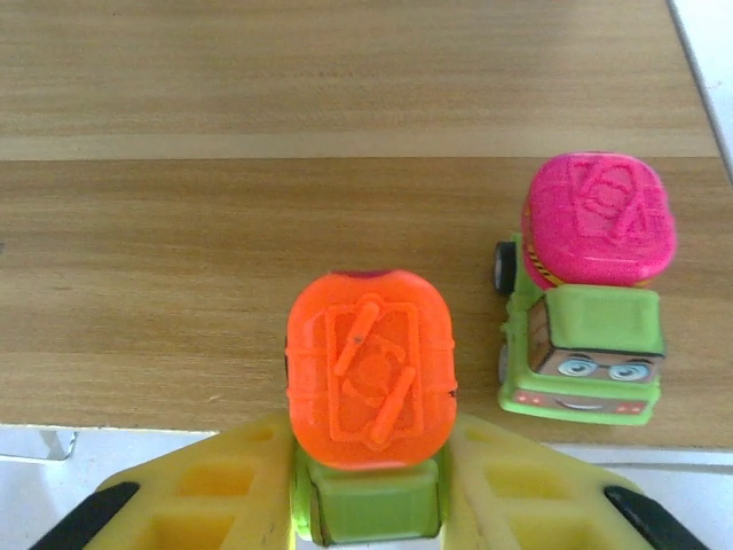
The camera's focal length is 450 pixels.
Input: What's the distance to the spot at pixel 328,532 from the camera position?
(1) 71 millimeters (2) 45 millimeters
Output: (1)
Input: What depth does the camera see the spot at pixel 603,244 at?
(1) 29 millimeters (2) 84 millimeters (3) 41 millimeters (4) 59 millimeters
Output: (2)
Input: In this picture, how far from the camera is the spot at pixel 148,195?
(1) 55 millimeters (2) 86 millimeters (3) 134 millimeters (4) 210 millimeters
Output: (3)
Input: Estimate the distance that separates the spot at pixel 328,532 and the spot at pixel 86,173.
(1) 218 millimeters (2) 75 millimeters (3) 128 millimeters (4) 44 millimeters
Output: (3)
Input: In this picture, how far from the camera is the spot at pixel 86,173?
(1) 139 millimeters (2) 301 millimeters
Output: (1)
